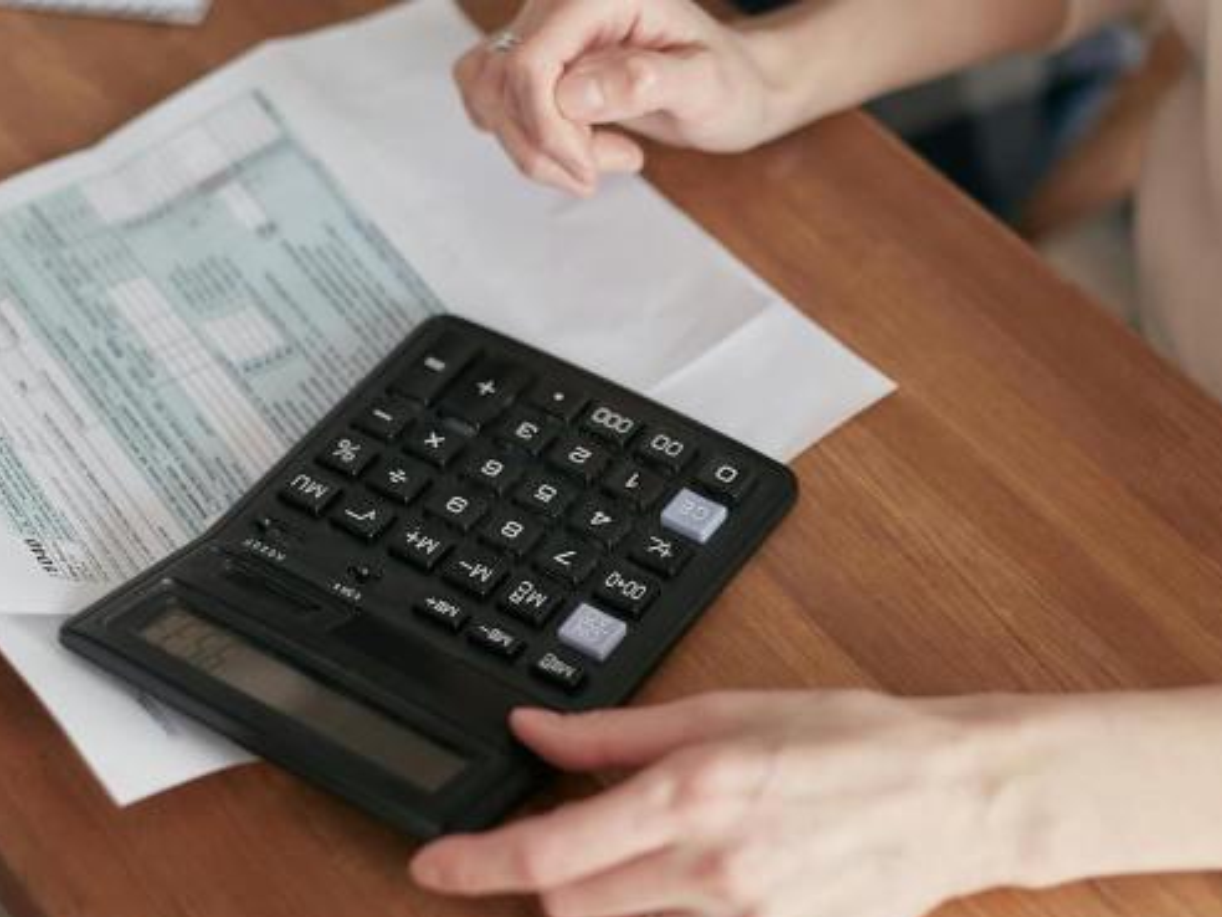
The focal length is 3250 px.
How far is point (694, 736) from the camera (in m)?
1.085
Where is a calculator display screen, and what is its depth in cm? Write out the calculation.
Location: (301, 697)
Edges: (152, 617), (453, 776)
Size in pixels = sqrt((453 - 152)**2 + (776 - 617)**2) = 340 px
Actual size ~ 11.6 cm
Distance from the camera = focal length * actual size / size in pixels = 3250 * 11.6 / 340 = 110.9 cm
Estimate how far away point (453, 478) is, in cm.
117.1
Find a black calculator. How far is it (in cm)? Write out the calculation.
Location: (443, 575)
Edges: (145, 689), (761, 456)
Size in pixels = sqrt((761 - 145)**2 + (689 - 456)**2) = 659 px
Actual size ~ 23.2 cm
Distance from the camera = focal length * actual size / size in pixels = 3250 * 23.2 / 659 = 114.4 cm
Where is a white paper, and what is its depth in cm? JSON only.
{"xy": [31, 644], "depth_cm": 113.2}
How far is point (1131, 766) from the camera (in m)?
1.091
